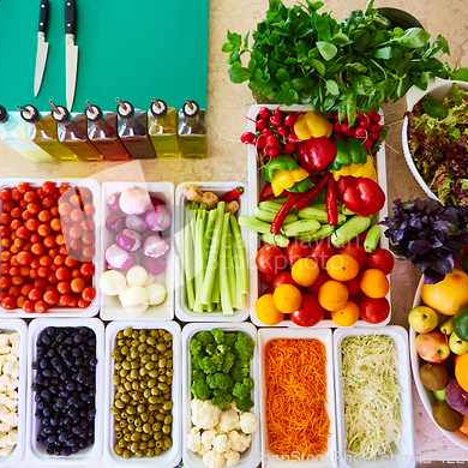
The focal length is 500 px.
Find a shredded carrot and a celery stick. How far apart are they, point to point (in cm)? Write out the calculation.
Shredded carrot: at (297, 397), depth ~ 96.2 cm
Celery stick: at (213, 257), depth ~ 96.2 cm
Offset in the image plane ~ 31.6 cm
Depth offset = 96.2 - 96.2 = 0.0 cm
Distance = sqrt(offset in the image plane**2 + depth offset**2) = sqrt(31.6**2 + 0.0**2) = 31.6 cm
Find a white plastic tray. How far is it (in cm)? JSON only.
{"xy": [255, 237], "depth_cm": 96.1}
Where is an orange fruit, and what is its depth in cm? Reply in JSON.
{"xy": [450, 293], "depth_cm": 90.4}
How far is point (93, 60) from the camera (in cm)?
105.4
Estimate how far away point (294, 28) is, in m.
0.81
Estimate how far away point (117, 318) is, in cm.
95.7
